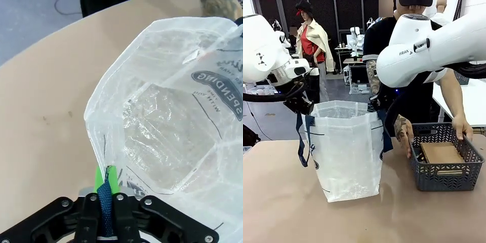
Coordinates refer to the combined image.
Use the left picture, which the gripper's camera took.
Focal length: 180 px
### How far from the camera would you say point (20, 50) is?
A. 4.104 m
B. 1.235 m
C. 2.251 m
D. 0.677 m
B

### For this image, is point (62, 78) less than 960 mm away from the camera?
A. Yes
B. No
A

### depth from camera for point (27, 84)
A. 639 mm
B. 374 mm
B

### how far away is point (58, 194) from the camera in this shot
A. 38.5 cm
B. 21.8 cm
A

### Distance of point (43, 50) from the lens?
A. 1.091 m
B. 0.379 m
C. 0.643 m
B

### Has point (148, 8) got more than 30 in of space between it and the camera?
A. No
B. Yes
A

